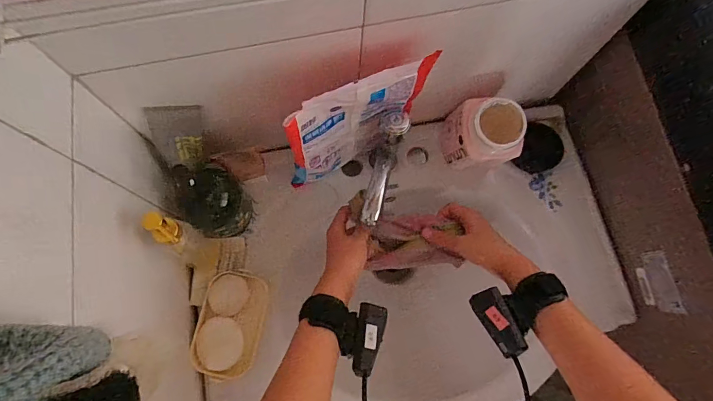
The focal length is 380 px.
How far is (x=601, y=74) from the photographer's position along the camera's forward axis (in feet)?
1.795

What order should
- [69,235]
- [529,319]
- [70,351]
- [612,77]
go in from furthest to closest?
1. [612,77]
2. [529,319]
3. [69,235]
4. [70,351]

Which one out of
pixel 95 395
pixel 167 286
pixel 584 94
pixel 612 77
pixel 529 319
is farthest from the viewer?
pixel 584 94

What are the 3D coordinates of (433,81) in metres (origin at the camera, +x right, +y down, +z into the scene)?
(0.101, -0.158, 0.511)

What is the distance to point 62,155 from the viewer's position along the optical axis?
0.310 m

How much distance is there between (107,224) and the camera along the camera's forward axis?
14.19 inches

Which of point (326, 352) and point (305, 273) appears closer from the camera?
point (326, 352)

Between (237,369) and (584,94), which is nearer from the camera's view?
(237,369)

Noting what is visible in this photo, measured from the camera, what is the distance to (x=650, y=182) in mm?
488

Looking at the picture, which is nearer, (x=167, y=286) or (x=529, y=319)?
(x=529, y=319)

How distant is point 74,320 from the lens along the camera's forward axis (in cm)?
29.1

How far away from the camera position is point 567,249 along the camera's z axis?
58.5 cm

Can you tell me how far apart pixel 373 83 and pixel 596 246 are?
0.428m

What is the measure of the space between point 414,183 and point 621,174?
0.281m

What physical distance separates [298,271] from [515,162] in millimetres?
379

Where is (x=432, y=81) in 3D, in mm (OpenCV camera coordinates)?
(100, -157, 511)

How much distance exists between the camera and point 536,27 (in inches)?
18.57

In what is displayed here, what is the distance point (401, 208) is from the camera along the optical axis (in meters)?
0.608

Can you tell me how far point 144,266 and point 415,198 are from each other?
0.387 meters

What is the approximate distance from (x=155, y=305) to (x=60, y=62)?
0.886 feet

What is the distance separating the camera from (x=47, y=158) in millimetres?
292

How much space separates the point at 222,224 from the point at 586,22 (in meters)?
0.526

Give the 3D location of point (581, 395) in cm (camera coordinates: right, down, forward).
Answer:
(19.9, 17.3, 35.5)
